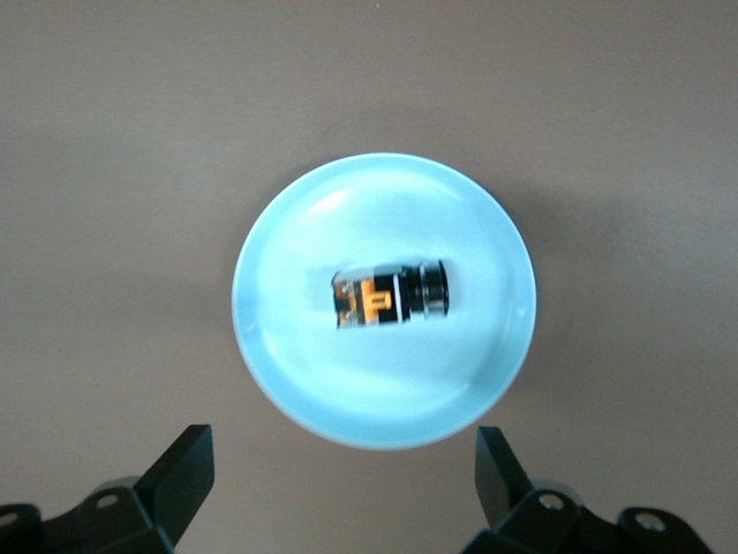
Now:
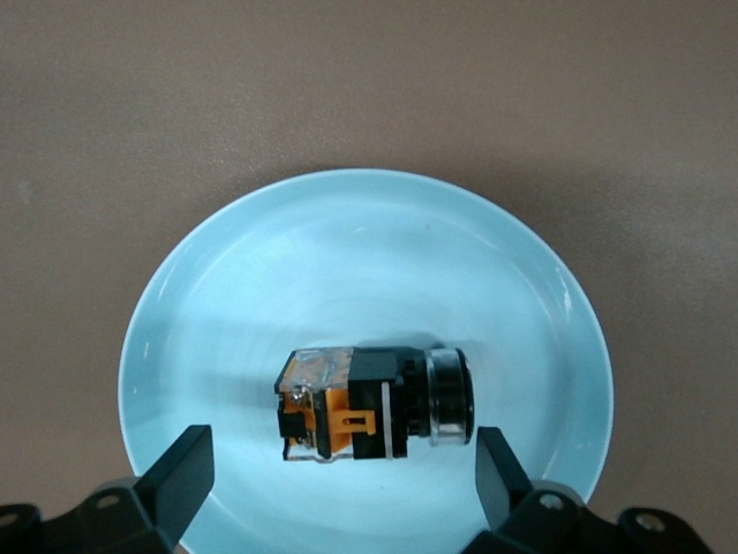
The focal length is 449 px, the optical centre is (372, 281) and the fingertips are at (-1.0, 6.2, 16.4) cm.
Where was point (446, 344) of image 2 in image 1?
[432, 259]
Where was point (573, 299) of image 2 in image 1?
[509, 230]
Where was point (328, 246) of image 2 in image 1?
[357, 203]
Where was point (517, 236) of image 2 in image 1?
[473, 191]
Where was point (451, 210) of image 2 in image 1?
[430, 177]
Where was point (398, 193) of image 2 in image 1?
[398, 168]
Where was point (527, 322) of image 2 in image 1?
[483, 247]
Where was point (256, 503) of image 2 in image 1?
[319, 358]
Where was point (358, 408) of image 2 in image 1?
[380, 291]
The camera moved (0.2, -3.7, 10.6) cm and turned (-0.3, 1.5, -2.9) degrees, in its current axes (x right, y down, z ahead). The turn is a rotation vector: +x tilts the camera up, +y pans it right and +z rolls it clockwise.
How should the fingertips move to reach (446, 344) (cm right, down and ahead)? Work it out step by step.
Same point in image 1: (432, 259)
Lens distortion: small
Corrected for the turn = (432, 259) rotated by (0.3, -1.5, 2.9) degrees = (421, 259)
Shift in y = 259 − 344 = -85 px
Pixels from centre = 259 − 281 = -22 px
Depth = (focal length × move down − pixels from centre × move ahead) / shift = (449 × (-3.7) − (-22) × 10.6) / (-85) = (-1661.3 − (-233.2)) / (-85) = -1428.1 / (-85) = 16.8 cm
Right of the camera = (x − centre x) × depth / focal length = (446 − 372) × 16.8 / 449 = 2.8 cm
Down from the camera = (y − centre y) × depth / focal length = (344 − 281) × 16.8 / 449 = 2.4 cm
Offset = (right, down, depth) − fingertips = (2.8, 2.4, 16.8) − (-1.0, 6.2, 16.4) = (3.8, -3.8, 0.4) cm
Between the fingers? no
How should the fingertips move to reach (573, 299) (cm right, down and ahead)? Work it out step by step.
Same point in image 1: (509, 230)
Lens distortion: small
Corrected for the turn = (509, 230) rotated by (0.3, -1.5, 2.9) degrees = (499, 235)
Shift in x = 499 − 573 = -74 px
Pixels from centre = 499 − 372 = 127 px
Depth = (focal length × move right − pixels from centre × move ahead) / shift = (449 × 0.2 − 127 × 10.6) / (-74) = (89.8 − 1346.2) / (-74) = -1256.4 / (-74) = 17.0 cm
Right of the camera = (x − centre x) × depth / focal length = (573 − 372) × 17.0 / 449 = 7.6 cm
Down from the camera = (y − centre y) × depth / focal length = (299 − 281) × 17.0 / 449 = 0.7 cm
Offset = (right, down, depth) − fingertips = (7.6, 0.7, 17.0) − (-1.0, 6.2, 16.4) = (8.6, -5.5, 0.6) cm
Between the fingers? no
